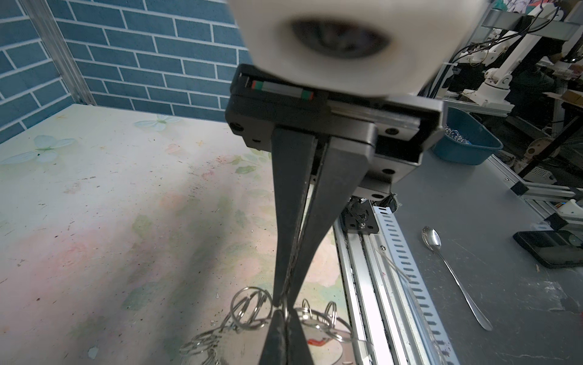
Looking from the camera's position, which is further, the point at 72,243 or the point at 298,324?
the point at 72,243

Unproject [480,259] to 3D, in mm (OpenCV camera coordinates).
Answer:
(372, 105, 384)

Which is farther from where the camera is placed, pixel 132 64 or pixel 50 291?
pixel 132 64

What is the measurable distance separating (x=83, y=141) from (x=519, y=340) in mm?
893

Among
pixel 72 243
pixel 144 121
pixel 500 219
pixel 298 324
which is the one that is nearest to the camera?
pixel 298 324

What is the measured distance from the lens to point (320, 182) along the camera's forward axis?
0.299ft

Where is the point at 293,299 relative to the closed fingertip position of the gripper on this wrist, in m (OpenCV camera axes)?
(0.006, -0.005, 0.006)

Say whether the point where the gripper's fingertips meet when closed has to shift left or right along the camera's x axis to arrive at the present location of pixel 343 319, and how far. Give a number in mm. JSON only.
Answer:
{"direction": "right", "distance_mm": 86}

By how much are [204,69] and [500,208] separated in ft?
2.75

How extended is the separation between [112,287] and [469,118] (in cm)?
100.6

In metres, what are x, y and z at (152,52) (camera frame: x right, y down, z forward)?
(-0.354, -0.372, 0.552)

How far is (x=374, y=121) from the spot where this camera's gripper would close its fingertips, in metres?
0.10

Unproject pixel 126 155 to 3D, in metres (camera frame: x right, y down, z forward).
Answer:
(-0.355, -0.094, 0.462)

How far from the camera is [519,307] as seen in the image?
13.02 inches

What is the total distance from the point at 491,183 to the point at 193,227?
2.506ft

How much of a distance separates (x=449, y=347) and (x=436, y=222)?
0.765 ft

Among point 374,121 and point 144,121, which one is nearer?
point 374,121

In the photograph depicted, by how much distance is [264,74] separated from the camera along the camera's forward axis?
100mm

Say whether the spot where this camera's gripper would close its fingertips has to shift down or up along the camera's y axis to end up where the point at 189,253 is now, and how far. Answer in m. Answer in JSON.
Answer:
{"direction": "down", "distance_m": 0.028}

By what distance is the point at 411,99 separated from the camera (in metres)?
0.09

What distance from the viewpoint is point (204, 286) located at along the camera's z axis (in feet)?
0.96

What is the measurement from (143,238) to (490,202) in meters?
0.76

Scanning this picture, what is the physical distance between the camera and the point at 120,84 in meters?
0.61

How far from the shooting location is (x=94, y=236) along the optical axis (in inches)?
12.77

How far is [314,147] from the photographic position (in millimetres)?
93

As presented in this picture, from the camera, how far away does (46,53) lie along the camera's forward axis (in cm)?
53.2

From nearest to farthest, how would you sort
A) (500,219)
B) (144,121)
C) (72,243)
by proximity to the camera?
1. (72,243)
2. (500,219)
3. (144,121)
